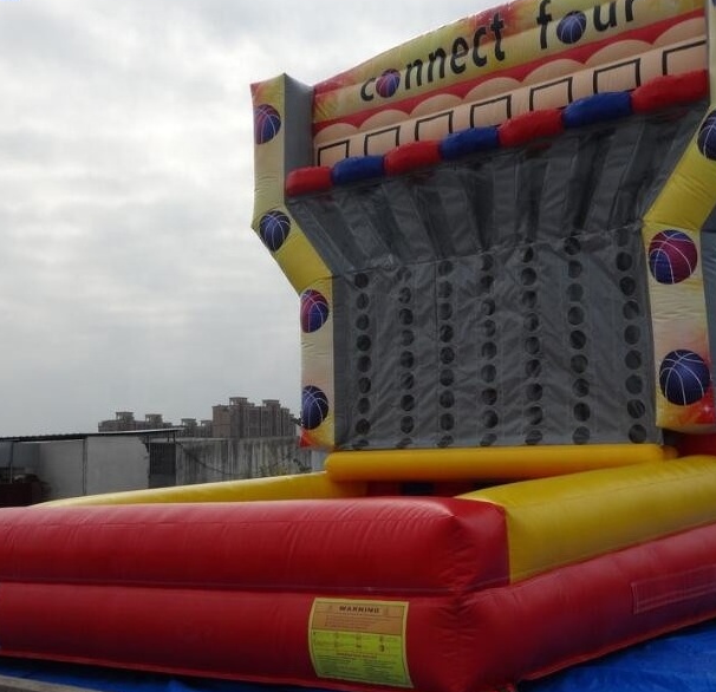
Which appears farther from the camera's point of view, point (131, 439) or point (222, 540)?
point (131, 439)

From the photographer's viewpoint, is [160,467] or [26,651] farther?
[160,467]

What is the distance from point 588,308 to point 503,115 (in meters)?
1.20

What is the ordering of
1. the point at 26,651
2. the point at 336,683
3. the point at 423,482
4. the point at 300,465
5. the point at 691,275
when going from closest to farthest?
the point at 336,683, the point at 26,651, the point at 691,275, the point at 423,482, the point at 300,465

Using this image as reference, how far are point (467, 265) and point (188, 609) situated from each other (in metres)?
2.74

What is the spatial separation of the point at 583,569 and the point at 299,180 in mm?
3250

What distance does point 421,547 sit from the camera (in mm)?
3026

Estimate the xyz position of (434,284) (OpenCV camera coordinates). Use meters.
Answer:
(0.44, -0.36, 5.61)

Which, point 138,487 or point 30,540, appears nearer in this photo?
point 30,540

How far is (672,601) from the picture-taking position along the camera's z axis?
3.90 metres

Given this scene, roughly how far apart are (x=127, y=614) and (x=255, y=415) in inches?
627

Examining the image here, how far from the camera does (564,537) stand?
337cm

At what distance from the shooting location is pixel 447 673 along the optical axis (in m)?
2.95

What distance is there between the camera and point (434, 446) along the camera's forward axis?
5.45 metres

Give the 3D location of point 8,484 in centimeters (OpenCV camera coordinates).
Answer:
(-408, 162, 1162)

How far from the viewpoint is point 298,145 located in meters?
6.13

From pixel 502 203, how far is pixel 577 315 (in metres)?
0.75

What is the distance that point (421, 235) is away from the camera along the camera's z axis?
5644 millimetres

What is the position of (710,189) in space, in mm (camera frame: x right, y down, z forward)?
(1684, -747, 4629)

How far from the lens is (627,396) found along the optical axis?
4841 mm

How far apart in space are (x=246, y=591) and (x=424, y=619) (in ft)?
2.35

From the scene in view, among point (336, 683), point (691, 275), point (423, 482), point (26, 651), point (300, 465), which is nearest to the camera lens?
point (336, 683)

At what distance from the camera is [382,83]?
19.6ft
